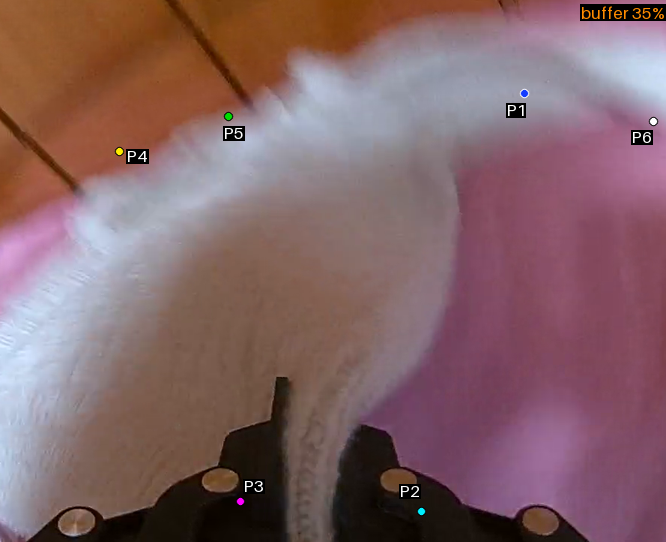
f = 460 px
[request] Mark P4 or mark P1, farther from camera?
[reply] mark P4
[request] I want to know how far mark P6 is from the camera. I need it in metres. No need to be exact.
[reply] 0.25
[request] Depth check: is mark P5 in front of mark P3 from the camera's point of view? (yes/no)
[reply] No.
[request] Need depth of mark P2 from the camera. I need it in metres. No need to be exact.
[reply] 0.07
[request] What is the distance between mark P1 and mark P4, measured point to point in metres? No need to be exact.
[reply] 0.61
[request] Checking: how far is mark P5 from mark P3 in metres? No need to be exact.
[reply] 0.62
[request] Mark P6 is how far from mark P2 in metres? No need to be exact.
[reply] 0.31
